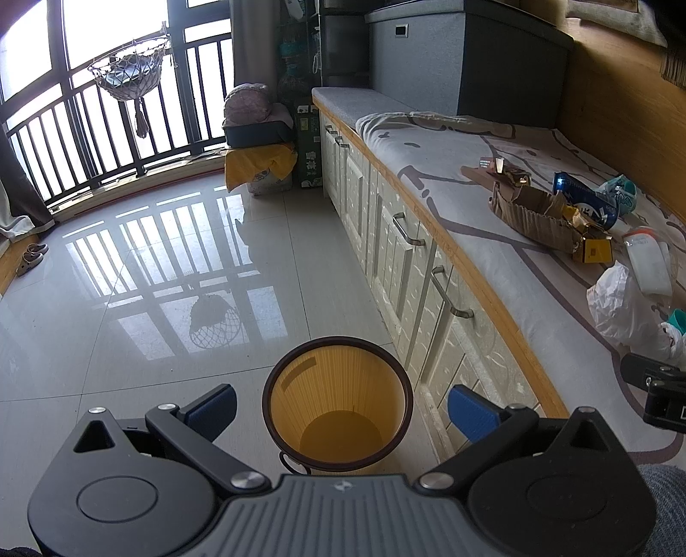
- What's the z-distance of the yellow trash bin at pixel 339,407 from the camera?
- 73.7 cm
- What's the z-distance of the point at 229,362 from the camera?
- 86.9 cm
- What's the z-distance of the balcony railing at pixel 107,129 from the camera?
- 140.5 cm
- What's the z-distance of the point at 236,100 from the camera?
- 115.7 cm
- What's the z-distance of the point at 312,352 from the camera?
- 59.2 cm
- What's the z-distance of the point at 296,277 from the camera?
- 110.5 cm
- Camera-wise, the point at 414,308 or the point at 454,294, which is closer?
- The point at 454,294
